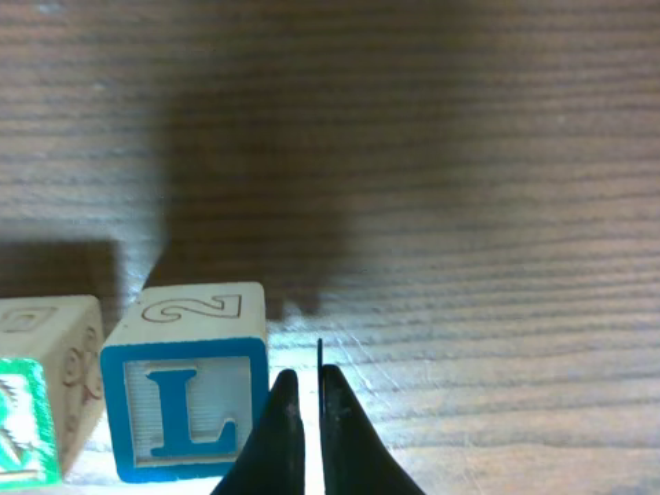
> Has the surface at (470, 204) got more than 0.06 m of space between it and the camera? (Y/N)
Y
> Seen from the camera, which is farther off, the surface at (271, 242) or the surface at (655, 325)?
Of the surface at (271, 242) and the surface at (655, 325), the more remote from the camera is the surface at (655, 325).
> How far from the camera would you say the surface at (615, 303) is?
The depth of the surface at (615, 303) is 0.125 m.
> distance camera the surface at (440, 200)
From the lens, the surface at (440, 200) is about 0.110 m away.
> How far from the camera would you say the surface at (481, 279) is?
Measured from the camera, the surface at (481, 279) is 0.117 m away.
> I need to know: is the surface at (303, 351) over 0.09 m from the camera? (Y/N)
Y
> Could you tell me how far apart the surface at (655, 325) and the surface at (615, 303) really are?
The surface at (655, 325) and the surface at (615, 303) sit about 0.015 m from each other.
> How far is the surface at (481, 279) from the surface at (440, 200)?
The straight-line distance between the surface at (481, 279) and the surface at (440, 200) is 0.024 m.
